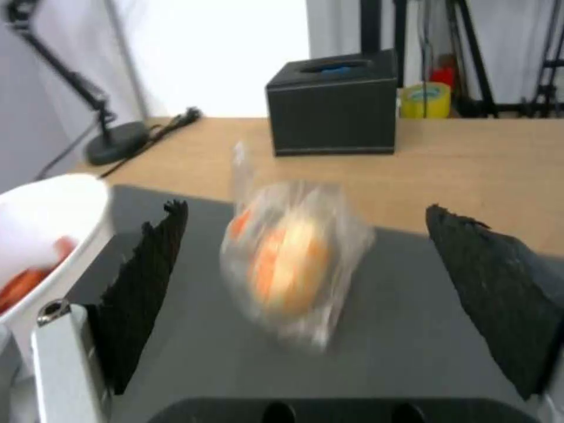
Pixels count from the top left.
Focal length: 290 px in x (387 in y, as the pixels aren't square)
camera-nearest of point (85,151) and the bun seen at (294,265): the bun seen at (294,265)
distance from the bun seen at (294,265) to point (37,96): 1074mm
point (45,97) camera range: 915mm
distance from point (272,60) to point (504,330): 610mm
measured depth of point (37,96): 894mm
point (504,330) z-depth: 84mm
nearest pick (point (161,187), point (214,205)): point (214,205)
